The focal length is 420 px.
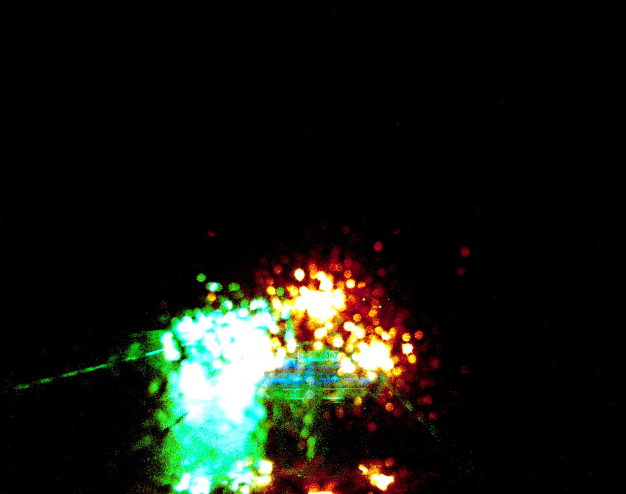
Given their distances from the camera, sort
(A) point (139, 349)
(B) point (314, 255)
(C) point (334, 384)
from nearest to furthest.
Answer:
(C) point (334, 384), (B) point (314, 255), (A) point (139, 349)

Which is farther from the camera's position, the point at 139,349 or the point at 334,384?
the point at 139,349

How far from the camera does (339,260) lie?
547 cm

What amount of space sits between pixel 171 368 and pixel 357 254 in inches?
290

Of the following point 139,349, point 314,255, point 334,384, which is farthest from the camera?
point 139,349

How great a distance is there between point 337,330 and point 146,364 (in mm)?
8087

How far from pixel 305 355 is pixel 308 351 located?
7 cm

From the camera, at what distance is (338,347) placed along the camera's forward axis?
5279 millimetres

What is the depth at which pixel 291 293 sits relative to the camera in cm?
541

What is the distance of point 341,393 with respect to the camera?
514 cm

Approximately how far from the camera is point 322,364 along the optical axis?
519 centimetres

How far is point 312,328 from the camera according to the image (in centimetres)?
535

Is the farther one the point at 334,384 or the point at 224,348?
the point at 224,348

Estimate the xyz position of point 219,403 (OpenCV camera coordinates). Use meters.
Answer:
(-1.56, 2.55, 6.74)

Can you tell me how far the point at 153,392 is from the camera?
7.74 metres

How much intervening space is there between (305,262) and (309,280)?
25 centimetres

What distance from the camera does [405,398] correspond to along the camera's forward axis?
702 centimetres

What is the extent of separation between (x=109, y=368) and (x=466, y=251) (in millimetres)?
20621

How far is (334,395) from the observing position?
5.01 meters

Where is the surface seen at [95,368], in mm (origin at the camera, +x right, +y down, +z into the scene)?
(-5615, 3081, 10539)

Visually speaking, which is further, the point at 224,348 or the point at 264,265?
the point at 224,348

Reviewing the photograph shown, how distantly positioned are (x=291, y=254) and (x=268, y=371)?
151cm

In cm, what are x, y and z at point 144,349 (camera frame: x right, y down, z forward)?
(-586, 351, 1434)
